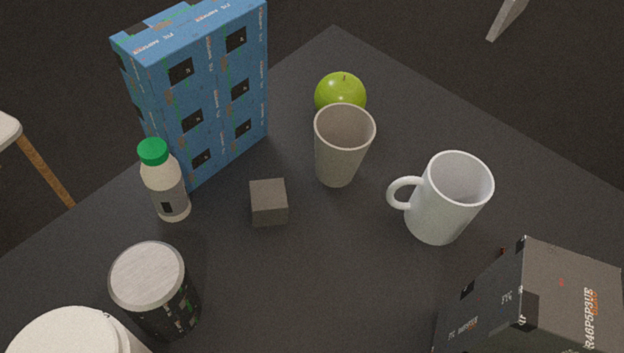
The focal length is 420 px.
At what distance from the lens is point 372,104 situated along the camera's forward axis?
0.681 meters

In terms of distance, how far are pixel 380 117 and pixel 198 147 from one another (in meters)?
0.299

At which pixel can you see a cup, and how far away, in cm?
(341, 133), 57.5 cm

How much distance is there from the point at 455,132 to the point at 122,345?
0.545m

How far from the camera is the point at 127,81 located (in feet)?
1.420

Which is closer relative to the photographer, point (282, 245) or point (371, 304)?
point (371, 304)

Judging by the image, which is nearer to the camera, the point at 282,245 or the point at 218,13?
the point at 218,13

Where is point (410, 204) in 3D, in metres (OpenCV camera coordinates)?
(0.128, 0.036, 0.540)

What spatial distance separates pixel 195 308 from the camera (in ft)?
1.437

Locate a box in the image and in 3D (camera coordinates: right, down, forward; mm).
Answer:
[199, 80], at (-118, -101, 440)

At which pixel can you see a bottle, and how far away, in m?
(163,180), 0.460 m

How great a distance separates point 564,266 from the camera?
0.316 meters

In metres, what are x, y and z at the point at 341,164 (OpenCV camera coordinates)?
(0.037, -0.015, 0.525)

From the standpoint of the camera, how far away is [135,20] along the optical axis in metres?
2.145

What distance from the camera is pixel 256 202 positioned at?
1.670 ft

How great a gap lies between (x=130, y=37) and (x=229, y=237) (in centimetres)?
25.7

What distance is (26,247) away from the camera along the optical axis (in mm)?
499

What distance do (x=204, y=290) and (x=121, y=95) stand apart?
1.617 meters

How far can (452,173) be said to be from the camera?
539 mm

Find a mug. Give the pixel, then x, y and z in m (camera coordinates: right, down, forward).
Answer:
(438, 210), at (0.147, 0.040, 0.487)

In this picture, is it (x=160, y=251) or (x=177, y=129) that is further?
(x=177, y=129)
